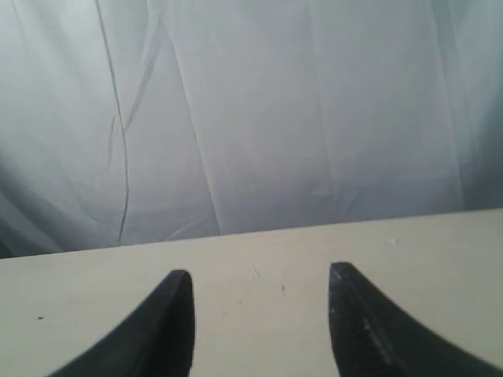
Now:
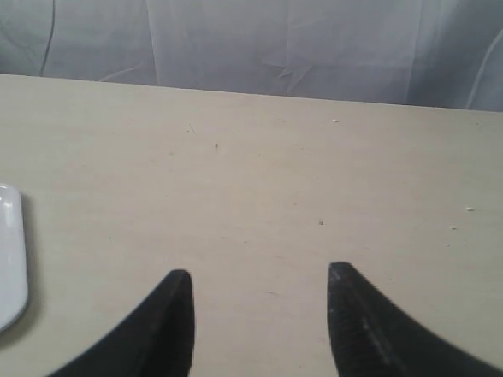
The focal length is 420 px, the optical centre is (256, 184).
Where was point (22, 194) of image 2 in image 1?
hidden
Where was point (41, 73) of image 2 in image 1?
[118, 240]
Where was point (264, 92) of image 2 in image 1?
[319, 221]
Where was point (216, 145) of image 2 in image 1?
[282, 288]
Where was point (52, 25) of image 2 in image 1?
[126, 198]
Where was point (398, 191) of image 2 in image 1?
[477, 311]
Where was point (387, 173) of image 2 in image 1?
[460, 291]
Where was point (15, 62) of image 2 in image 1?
[97, 235]
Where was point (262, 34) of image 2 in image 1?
[307, 171]
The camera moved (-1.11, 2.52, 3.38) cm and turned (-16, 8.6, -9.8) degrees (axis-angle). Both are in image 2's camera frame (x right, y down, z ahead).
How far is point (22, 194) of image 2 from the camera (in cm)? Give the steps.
Match in image 1: hidden, so can't triangulate
Depth by eye: about 43.0 cm
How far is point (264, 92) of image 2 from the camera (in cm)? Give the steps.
Match in image 1: (319, 221)
Lens distortion: small
Without the rotation = (319, 221) rotated by (16, -8.6, 9.8) degrees = (259, 108)
Parallax in y = 108 - 92 = 16 px
Pixels from centre = 108 - 184 = -76 px
Depth = (focal length * move down - pixels from centre * move ahead) / parallax = (420 * 2.52 - (-76) * 3.38) / 16 = (1058.4 - (-256.88)) / 16 = 1315.28 / 16 = 82.2 cm
